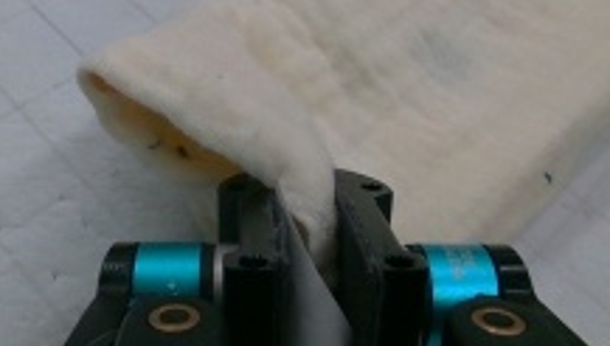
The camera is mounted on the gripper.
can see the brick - no
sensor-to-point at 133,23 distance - 6 inches
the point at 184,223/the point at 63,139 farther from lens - the point at 63,139
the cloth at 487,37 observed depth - 6 inches
